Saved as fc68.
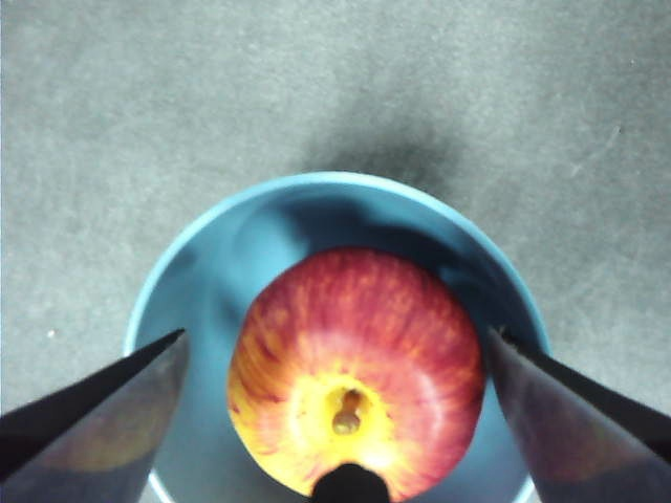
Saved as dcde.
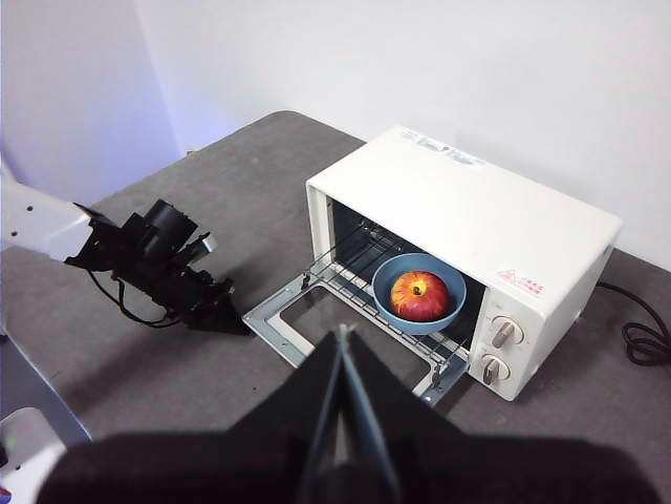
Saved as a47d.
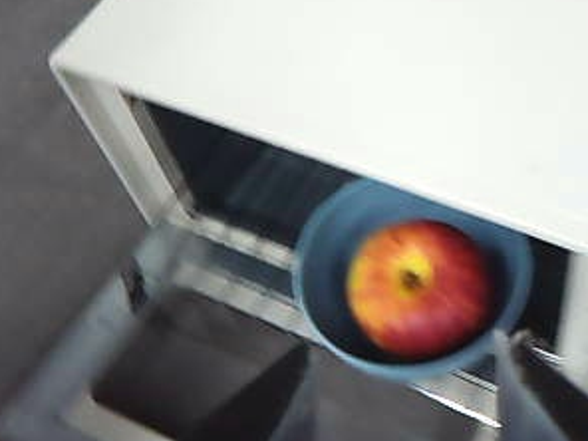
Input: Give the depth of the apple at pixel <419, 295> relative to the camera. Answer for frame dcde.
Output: About 58.1 centimetres.
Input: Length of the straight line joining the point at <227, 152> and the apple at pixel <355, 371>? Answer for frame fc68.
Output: About 11.2 centimetres.
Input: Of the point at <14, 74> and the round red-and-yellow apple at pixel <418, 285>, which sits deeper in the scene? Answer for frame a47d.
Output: The point at <14, 74>.
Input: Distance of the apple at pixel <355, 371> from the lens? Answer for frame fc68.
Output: About 11.8 centimetres.
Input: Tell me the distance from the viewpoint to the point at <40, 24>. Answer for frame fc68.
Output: About 19.6 centimetres.
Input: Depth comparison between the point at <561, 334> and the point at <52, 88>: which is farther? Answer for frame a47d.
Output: The point at <52, 88>.
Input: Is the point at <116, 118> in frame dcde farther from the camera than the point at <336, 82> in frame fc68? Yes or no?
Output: Yes.
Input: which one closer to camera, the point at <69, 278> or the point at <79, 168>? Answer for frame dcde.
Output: The point at <69, 278>.
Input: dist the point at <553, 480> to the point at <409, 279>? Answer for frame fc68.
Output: About 5.6 centimetres.
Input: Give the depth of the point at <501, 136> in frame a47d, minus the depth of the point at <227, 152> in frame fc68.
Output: 21.0 centimetres.
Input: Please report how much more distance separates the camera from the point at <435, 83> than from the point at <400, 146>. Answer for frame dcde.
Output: About 17.9 centimetres.
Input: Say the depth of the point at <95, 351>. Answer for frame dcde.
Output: About 69.9 centimetres.
